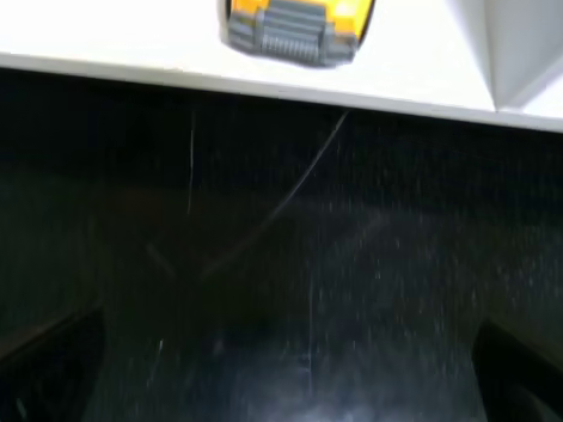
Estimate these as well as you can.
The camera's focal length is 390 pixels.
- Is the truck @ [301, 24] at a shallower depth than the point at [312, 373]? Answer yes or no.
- Yes
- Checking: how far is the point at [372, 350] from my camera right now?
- It's roughly 0.237 meters from the lens.
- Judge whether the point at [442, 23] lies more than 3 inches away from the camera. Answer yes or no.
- Yes
